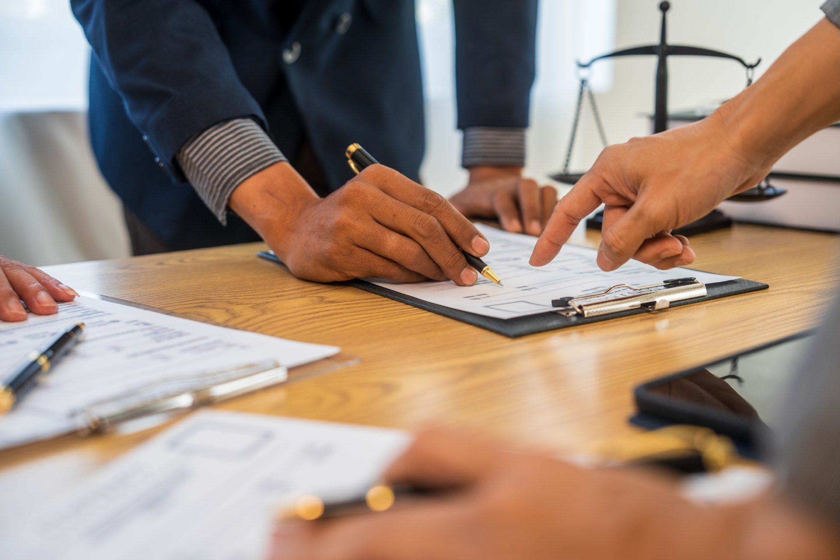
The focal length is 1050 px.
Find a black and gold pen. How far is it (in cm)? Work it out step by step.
Position in the image: (357, 503)
Opposite edges: (280, 515), (449, 488)
Apparent size = √((449 − 280)² + (515 − 488)²) = 171 px
Physical size ≈ 6.9 cm
Distance from the camera = focal length × physical size ÷ apparent size = 1050 × 6.9 ÷ 171 = 42.4 cm
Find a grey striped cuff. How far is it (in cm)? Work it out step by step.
Position in the image: (226, 160)
Opposite edges: (193, 186), (263, 130)
Apparent size = √((263 − 193)² + (186 − 130)²) = 90 px
Physical size ≈ 7.4 cm
Distance from the camera = focal length × physical size ÷ apparent size = 1050 × 7.4 ÷ 90 = 86.3 cm
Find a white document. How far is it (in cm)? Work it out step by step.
Position in the image: (535, 281)
Opposite edges: (371, 281), (734, 276)
Apparent size = √((734 − 371)² + (281 − 276)²) = 363 px
Physical size ≈ 25.5 cm
Distance from the camera = focal length × physical size ÷ apparent size = 1050 × 25.5 ÷ 363 = 73.8 cm
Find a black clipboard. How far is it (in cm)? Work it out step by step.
Position in the image: (543, 318)
Opposite edges: (261, 255), (765, 289)
Apparent size = √((765 − 261)² + (289 − 255)²) = 505 px
Physical size ≈ 31.1 cm
Distance from the camera = focal length × physical size ÷ apparent size = 1050 × 31.1 ÷ 505 = 64.7 cm
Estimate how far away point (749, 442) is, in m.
0.480
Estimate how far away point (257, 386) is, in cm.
54.5
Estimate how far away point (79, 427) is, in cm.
50.5
